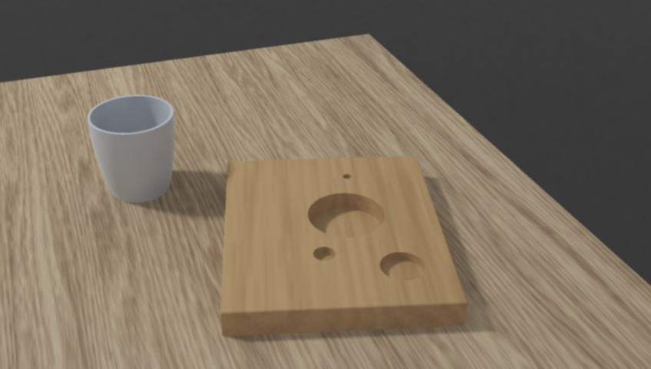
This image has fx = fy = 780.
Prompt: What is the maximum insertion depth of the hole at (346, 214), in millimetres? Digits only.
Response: 12

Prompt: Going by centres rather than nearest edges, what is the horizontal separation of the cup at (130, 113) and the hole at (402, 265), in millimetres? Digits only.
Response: 190

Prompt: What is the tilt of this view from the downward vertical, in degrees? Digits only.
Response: 57

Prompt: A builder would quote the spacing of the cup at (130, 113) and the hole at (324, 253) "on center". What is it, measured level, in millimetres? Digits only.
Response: 149

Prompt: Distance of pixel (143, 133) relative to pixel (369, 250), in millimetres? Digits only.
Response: 151

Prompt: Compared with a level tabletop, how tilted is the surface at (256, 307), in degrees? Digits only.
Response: 1

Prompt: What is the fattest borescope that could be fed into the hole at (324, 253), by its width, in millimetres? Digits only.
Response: 12

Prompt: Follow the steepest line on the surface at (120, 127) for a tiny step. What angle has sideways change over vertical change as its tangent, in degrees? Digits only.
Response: 5

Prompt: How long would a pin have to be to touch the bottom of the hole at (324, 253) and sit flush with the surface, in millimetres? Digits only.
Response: 5

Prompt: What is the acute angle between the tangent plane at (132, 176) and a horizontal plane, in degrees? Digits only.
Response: 81

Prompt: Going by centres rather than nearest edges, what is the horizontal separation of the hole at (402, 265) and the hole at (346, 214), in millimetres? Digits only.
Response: 56

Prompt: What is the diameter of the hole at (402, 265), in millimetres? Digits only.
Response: 24

